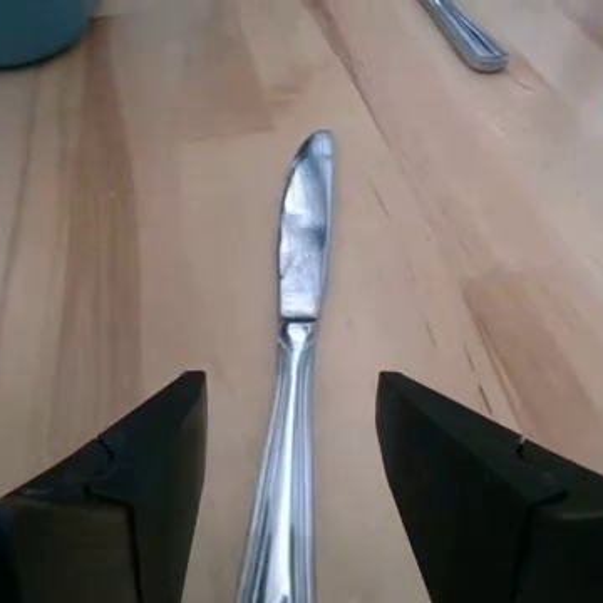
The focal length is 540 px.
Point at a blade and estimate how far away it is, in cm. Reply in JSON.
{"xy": [310, 186], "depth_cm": 21.5}
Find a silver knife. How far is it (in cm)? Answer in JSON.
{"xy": [280, 568], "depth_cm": 12.6}
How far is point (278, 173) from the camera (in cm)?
22.7
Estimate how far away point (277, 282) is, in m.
0.188
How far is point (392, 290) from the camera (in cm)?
18.3
